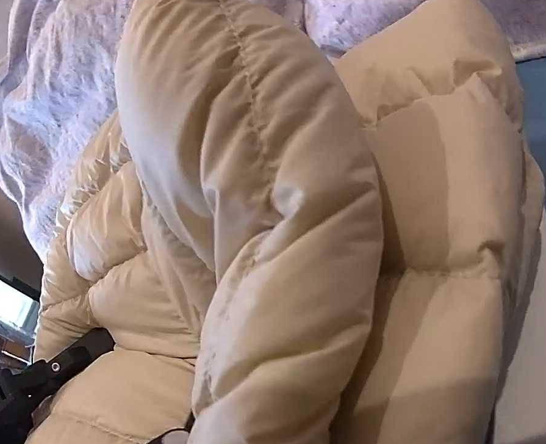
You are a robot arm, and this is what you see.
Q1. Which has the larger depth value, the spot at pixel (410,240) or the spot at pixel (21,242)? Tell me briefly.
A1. Probably the spot at pixel (21,242).

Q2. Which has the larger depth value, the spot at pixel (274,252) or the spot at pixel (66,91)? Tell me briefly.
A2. Probably the spot at pixel (66,91).

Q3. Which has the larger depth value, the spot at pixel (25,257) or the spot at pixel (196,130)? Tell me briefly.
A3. Probably the spot at pixel (25,257).

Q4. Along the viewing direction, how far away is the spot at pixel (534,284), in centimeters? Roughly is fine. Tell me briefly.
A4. Roughly 10cm from the viewpoint.

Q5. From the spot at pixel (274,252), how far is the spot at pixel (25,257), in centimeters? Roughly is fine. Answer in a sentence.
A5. It comes to 122cm.

